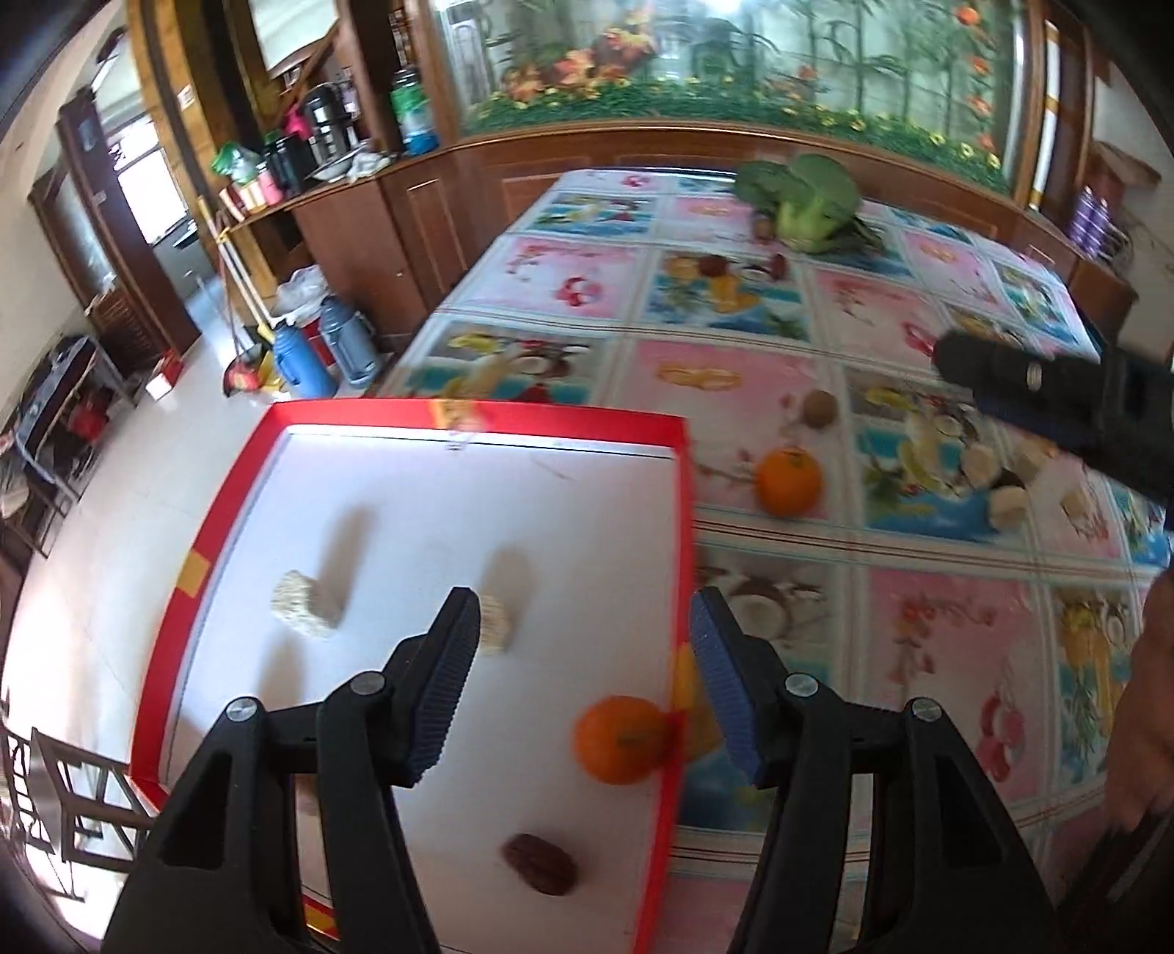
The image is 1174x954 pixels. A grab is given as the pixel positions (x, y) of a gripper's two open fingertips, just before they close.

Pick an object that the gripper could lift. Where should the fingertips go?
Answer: [[676, 272], [748, 266]]

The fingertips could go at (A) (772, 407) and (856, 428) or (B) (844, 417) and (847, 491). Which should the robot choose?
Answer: A

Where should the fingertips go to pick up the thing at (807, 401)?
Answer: [[812, 385], [816, 452]]

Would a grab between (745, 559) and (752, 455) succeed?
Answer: No

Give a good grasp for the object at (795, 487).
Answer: [[784, 443], [790, 553]]

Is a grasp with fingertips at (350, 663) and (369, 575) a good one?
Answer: No

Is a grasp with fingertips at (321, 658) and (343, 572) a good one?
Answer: Yes

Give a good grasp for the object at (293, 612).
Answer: [[292, 652], [339, 572]]

